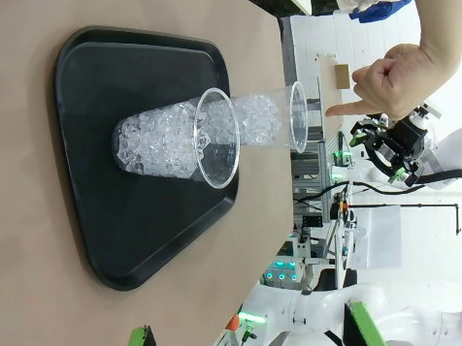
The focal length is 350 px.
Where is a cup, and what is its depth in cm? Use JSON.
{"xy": [184, 140], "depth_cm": 29.2}
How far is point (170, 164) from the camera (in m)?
0.31
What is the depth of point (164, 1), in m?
0.39
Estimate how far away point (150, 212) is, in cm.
39.9
